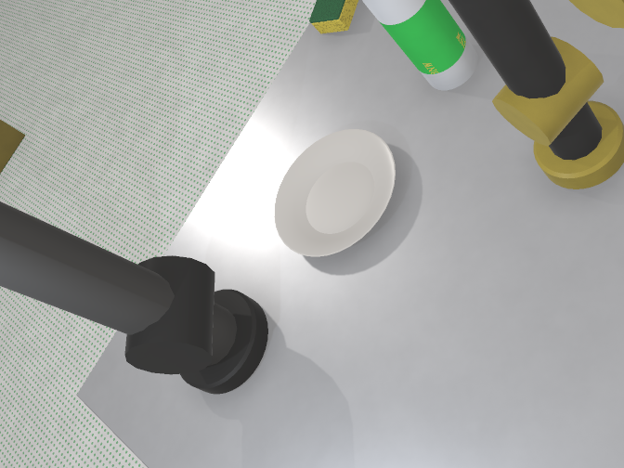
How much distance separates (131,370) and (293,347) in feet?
0.991

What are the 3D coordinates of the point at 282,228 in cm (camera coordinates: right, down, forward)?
(-4.2, -0.7, 114.8)

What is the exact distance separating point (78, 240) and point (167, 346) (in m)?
0.171

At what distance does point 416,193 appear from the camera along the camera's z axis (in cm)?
106.6

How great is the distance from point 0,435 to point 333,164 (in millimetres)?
1709

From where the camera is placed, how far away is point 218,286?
120.1cm

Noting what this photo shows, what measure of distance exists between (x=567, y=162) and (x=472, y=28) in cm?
24.9

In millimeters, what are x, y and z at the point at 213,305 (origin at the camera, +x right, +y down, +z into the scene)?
(-129, 94, 1053)

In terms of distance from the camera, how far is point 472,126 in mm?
1061

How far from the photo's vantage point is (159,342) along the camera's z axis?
979 mm

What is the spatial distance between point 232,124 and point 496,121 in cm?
145.0

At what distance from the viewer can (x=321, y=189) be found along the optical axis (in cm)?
116.0

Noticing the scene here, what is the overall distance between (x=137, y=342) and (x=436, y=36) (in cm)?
53.5

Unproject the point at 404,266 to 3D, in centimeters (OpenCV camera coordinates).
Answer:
(11.7, 4.2, 102.7)

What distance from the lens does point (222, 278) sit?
120.4 cm

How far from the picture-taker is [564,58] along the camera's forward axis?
820mm

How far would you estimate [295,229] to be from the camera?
1.144 metres

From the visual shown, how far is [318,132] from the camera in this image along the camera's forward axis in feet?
4.007
